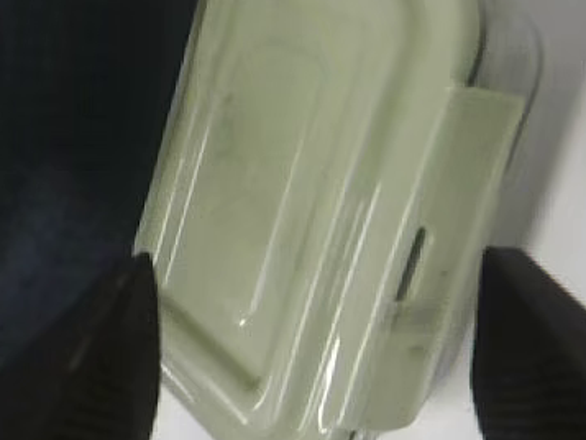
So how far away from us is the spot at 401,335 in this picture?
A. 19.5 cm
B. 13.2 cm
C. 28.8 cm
A
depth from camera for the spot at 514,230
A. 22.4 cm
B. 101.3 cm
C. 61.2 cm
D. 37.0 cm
A
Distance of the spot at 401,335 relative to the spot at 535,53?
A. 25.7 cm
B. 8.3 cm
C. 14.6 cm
B
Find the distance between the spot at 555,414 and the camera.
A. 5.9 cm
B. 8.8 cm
B
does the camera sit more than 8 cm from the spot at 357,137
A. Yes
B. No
A
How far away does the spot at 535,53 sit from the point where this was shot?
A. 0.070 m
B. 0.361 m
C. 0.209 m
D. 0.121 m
C
